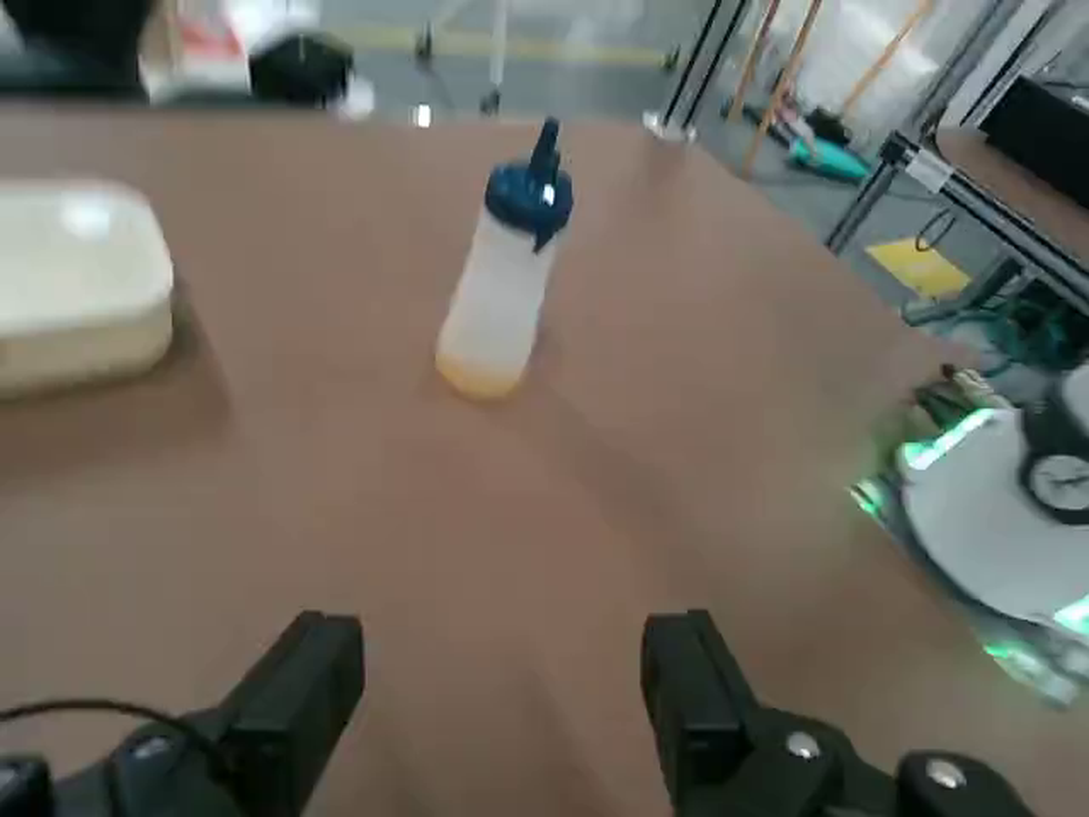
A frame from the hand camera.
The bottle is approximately 2.0 inches in width.
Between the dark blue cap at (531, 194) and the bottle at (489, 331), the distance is 4.0 inches.
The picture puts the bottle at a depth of 17.3 inches.
